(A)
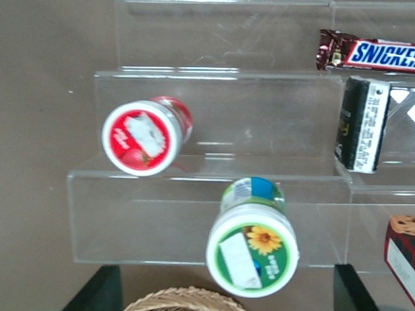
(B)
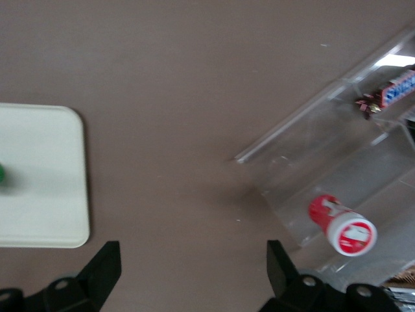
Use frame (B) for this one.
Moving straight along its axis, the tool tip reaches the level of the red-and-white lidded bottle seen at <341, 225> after 0.147 meters.
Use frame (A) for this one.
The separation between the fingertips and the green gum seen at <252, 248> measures 0.059 meters.
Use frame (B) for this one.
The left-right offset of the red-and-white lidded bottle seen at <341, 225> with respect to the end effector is 0.172 meters to the right.
